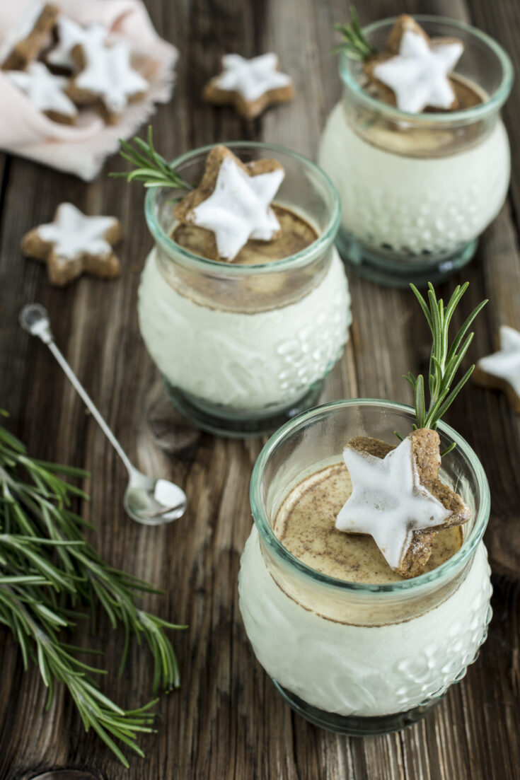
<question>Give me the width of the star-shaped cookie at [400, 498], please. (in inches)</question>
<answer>1.6 inches</answer>
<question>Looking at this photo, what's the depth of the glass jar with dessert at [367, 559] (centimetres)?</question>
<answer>41.9 centimetres</answer>
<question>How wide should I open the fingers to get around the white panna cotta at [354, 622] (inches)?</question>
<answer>3.0 inches</answer>
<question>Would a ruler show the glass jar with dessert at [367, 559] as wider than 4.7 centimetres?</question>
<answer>yes</answer>
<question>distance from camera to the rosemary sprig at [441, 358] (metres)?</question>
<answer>0.404 metres</answer>
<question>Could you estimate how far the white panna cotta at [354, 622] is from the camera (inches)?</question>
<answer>15.8 inches</answer>
